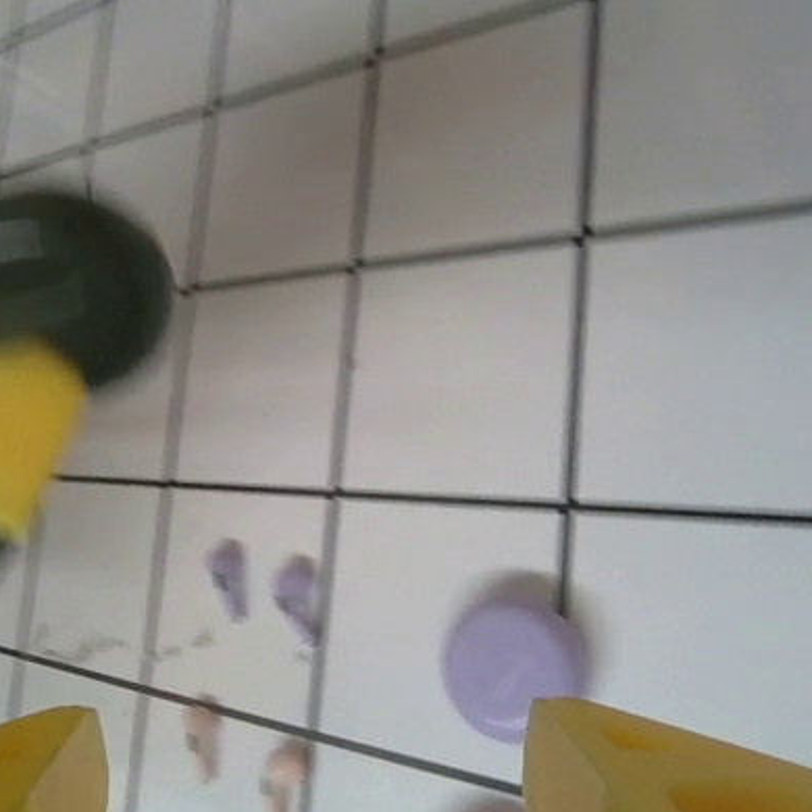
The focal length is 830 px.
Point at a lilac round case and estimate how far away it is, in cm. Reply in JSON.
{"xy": [511, 652], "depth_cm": 27.7}
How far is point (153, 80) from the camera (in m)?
0.47
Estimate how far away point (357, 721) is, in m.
0.33
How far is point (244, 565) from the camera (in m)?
0.37
